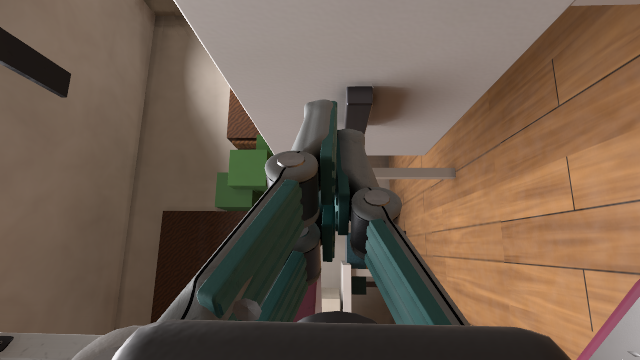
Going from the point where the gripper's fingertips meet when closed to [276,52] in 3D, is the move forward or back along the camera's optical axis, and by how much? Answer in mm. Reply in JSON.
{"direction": "forward", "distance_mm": 71}

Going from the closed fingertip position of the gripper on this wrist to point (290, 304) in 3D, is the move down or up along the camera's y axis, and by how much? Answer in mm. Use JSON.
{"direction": "down", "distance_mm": 41}

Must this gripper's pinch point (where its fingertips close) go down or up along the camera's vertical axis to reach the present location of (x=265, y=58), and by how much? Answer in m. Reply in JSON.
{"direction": "up", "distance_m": 0.073}

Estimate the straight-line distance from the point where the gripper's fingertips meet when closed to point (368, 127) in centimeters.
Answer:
20.6

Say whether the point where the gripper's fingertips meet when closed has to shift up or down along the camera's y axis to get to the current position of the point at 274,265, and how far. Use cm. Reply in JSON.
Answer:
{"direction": "down", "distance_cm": 2.6}

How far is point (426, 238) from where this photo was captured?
6.959 ft

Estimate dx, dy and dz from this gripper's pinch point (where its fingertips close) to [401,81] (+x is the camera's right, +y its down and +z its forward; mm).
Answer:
(53, -66, 105)

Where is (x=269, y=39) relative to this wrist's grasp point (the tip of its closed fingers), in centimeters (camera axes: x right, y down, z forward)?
(-3.6, -7.7, 5.9)

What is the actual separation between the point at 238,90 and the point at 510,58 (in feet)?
0.629

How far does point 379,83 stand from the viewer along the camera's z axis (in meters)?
0.241

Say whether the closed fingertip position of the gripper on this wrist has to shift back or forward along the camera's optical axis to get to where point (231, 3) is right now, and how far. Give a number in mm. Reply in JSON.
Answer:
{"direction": "forward", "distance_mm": 31}

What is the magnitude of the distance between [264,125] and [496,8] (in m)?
0.220

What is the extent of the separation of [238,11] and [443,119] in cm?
21.2

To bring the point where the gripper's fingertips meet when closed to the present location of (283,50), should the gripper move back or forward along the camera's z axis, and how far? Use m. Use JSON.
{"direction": "forward", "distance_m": 0.069}

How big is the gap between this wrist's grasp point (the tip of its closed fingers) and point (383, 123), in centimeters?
20.0

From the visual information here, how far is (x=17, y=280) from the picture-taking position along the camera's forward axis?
92.71 inches

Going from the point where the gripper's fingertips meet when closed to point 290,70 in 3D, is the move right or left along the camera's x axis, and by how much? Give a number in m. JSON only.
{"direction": "left", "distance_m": 0.027}

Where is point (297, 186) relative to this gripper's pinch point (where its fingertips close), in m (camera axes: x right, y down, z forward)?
(-0.012, 0.008, -0.049)

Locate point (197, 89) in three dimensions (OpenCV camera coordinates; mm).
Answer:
(-1478, -1092, 3912)

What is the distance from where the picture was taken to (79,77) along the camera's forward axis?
292.1cm
